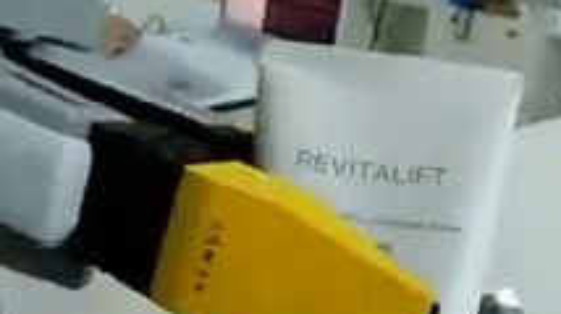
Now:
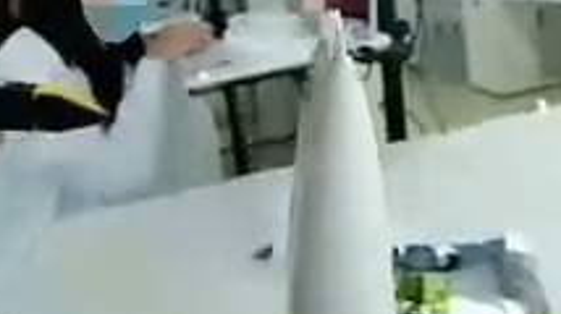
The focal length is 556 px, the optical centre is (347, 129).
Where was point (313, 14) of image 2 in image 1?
[248, 28]
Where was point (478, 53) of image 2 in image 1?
hidden
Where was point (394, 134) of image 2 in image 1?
hidden
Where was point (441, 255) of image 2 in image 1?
hidden
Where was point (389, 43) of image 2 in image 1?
hidden
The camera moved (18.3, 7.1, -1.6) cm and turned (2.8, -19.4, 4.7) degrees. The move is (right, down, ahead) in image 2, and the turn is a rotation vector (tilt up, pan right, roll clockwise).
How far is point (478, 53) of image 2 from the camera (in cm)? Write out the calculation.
In image 1: hidden, so can't triangulate
Estimated depth ≈ 409.4 cm
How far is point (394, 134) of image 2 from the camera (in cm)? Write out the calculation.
In image 1: hidden, so can't triangulate
Estimated depth ≈ 92.1 cm
